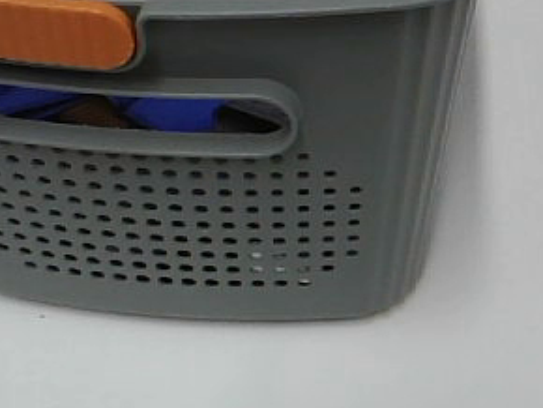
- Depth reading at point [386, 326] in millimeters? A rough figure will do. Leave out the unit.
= 436
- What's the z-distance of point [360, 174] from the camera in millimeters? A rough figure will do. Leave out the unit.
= 354
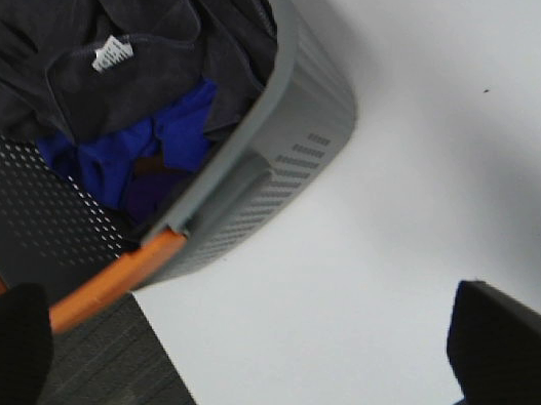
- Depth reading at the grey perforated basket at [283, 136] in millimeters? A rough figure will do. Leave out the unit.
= 284
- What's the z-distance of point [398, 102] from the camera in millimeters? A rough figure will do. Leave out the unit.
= 400
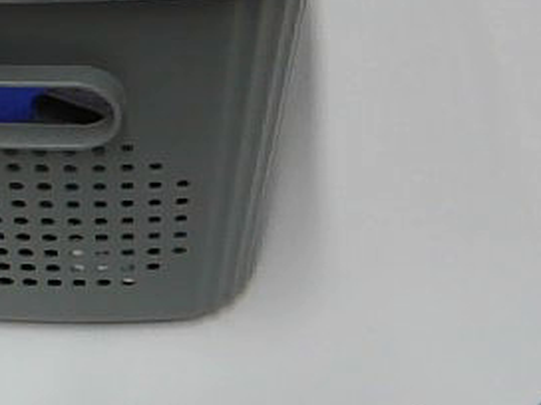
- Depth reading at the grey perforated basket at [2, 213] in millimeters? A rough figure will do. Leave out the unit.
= 361
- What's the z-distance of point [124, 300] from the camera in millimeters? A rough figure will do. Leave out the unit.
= 416
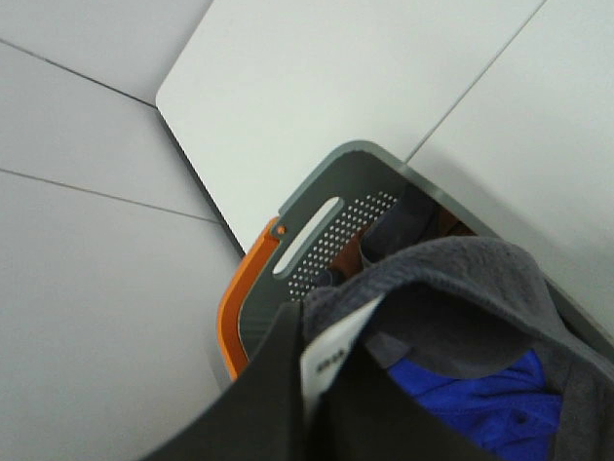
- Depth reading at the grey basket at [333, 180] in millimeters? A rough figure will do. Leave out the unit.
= 465
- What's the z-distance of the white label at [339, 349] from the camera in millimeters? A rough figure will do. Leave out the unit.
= 92
